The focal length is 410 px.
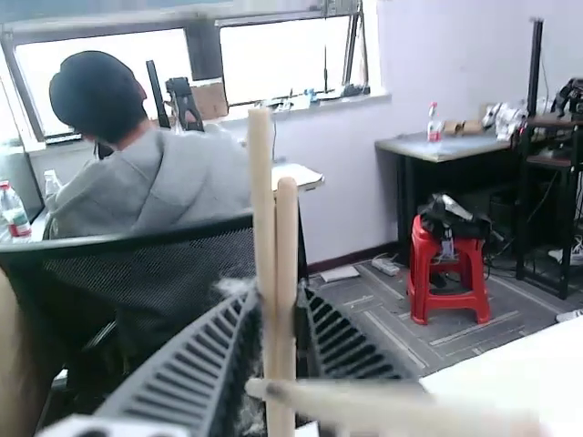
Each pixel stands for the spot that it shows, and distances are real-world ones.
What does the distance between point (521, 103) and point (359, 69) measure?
70.7 centimetres

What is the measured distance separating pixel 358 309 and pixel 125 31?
1.461m

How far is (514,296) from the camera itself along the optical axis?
1764 millimetres

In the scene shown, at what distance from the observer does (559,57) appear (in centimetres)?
191.4

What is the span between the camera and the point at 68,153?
1.581 meters

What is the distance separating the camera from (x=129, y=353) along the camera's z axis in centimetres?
76.2

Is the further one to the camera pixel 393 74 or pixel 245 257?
pixel 393 74

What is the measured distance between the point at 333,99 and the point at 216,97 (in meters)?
0.519

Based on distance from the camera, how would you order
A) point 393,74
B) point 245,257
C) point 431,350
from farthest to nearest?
point 393,74
point 431,350
point 245,257

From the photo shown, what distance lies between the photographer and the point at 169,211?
2.371ft

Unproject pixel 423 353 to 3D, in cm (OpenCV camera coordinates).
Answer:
(47.2, 48.8, 148.2)

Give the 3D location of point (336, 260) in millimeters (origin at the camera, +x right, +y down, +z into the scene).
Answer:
(225, 216, 2067)

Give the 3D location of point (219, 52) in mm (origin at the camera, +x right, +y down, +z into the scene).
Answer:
(-300, -693, 1725)

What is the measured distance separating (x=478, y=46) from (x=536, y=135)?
0.586 meters

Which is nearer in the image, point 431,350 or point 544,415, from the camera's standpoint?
point 544,415

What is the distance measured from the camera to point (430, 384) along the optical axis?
54.4 cm

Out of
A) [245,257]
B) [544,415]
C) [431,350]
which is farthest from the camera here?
[431,350]

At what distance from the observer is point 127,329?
73.1 cm

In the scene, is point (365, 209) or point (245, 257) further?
point (365, 209)

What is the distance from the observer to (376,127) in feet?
6.282

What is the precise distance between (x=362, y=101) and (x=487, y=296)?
3.326 ft

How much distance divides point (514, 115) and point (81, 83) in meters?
1.521

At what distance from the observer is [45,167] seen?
61.97 inches
